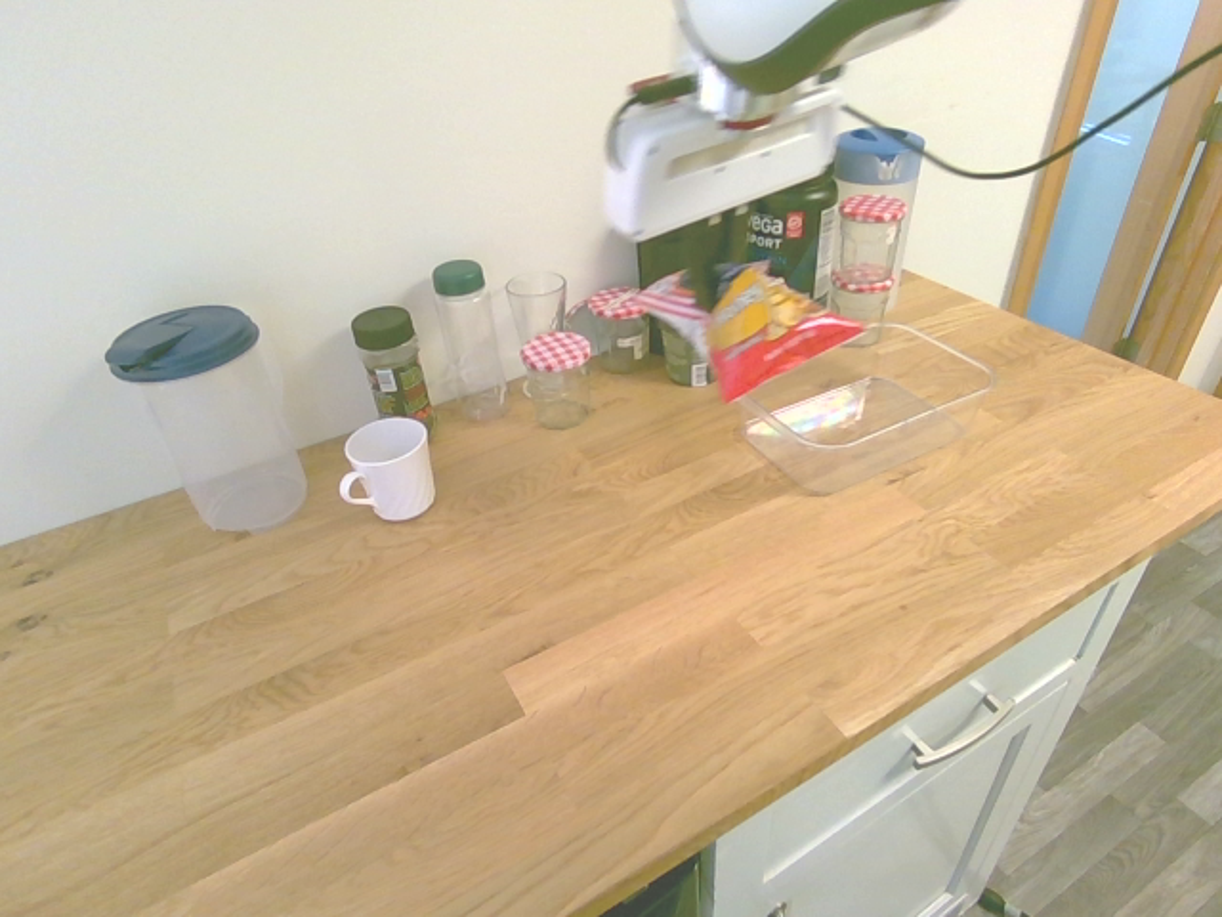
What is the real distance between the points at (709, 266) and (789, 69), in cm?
25.5
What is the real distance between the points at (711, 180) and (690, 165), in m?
0.024
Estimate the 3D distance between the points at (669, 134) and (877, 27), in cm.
14.9
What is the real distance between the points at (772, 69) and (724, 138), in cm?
15.7
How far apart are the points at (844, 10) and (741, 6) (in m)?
0.048
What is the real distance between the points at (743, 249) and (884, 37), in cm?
22.7
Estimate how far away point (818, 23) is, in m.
0.339
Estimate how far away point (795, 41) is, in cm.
35.0
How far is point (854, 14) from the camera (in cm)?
33.0
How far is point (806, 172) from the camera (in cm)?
59.0
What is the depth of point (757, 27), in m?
0.353
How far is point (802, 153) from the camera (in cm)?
57.4
